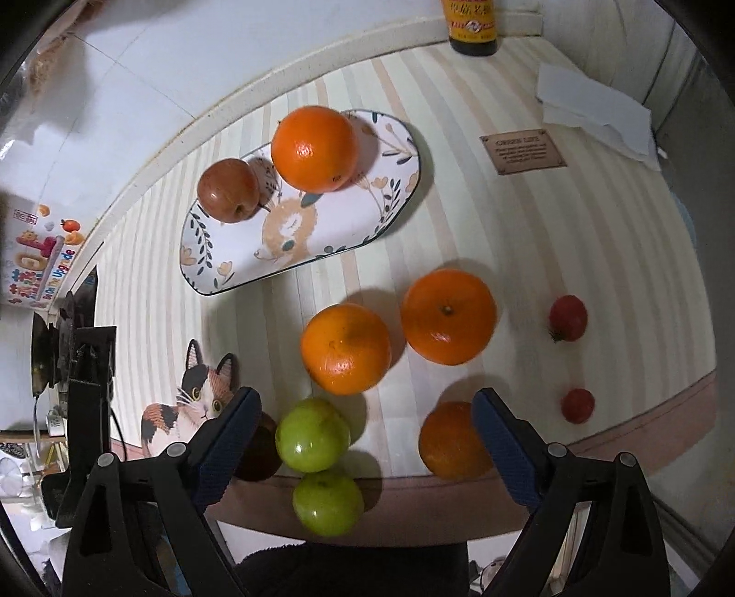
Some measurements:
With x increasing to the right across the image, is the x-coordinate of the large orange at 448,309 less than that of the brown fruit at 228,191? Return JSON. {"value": "no"}
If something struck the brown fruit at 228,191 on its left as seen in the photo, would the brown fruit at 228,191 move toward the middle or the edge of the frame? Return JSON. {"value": "the middle"}
